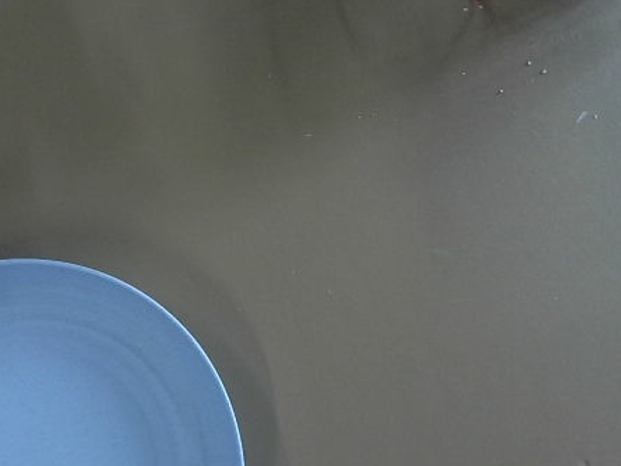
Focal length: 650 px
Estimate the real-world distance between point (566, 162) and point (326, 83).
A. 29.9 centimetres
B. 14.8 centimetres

B

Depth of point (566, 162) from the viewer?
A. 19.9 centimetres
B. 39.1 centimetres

B

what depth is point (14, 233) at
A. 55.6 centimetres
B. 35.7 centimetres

B

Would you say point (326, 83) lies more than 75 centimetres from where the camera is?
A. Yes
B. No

B

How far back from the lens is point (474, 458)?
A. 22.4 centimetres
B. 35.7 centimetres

B

